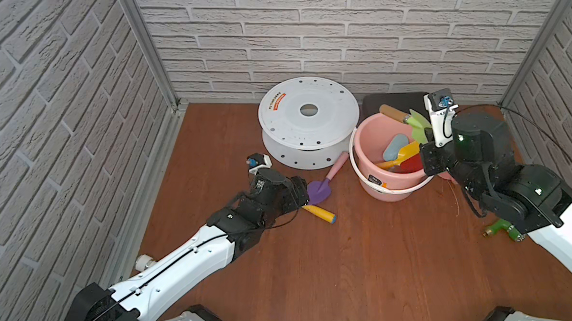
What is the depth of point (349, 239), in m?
0.917
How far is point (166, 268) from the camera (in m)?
0.487
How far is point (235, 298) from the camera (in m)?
0.820
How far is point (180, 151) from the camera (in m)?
1.101
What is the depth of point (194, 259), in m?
0.516
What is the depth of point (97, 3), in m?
0.850
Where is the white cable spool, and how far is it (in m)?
(305, 124), 1.046 m
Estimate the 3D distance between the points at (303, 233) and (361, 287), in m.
0.199
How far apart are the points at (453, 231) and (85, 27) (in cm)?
104.1
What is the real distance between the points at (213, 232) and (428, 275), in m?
0.557
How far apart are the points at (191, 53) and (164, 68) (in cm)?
11.5
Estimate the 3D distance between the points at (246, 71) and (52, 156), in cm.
60.3
